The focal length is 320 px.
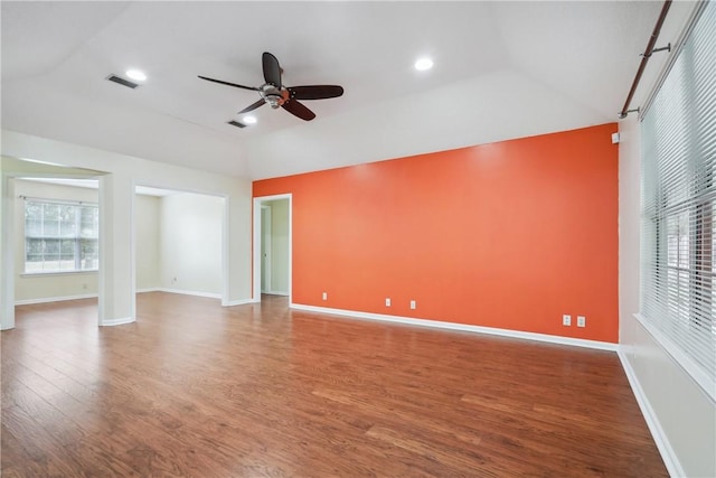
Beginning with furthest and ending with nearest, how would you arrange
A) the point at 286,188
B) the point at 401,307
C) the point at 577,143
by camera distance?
the point at 286,188
the point at 401,307
the point at 577,143

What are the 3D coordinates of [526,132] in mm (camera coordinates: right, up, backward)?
(2122, 1340, -3977)

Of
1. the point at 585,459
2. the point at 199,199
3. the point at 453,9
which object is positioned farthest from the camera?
the point at 199,199

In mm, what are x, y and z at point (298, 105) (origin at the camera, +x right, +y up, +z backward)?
(-590, 1312, -3109)

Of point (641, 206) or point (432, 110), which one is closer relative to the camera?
point (641, 206)

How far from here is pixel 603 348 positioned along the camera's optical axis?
3594mm

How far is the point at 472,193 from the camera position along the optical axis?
4.39 m

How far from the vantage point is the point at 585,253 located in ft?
12.1

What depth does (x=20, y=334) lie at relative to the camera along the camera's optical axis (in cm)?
432

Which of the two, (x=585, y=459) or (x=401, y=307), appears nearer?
(x=585, y=459)

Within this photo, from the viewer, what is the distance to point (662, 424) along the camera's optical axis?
1.85 m

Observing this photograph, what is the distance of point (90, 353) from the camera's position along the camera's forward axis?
354 centimetres

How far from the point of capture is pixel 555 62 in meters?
2.70

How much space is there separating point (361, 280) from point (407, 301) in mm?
879

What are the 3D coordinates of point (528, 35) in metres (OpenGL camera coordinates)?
(1.34, 1.59, -2.47)

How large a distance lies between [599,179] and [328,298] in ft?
14.1

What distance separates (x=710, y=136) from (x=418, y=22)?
198 cm

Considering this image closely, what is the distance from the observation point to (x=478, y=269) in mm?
4348

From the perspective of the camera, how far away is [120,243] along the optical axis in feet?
16.0

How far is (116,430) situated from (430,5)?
142 inches

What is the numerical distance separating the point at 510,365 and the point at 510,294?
121 cm

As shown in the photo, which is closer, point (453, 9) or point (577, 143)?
point (453, 9)

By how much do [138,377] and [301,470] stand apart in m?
2.07
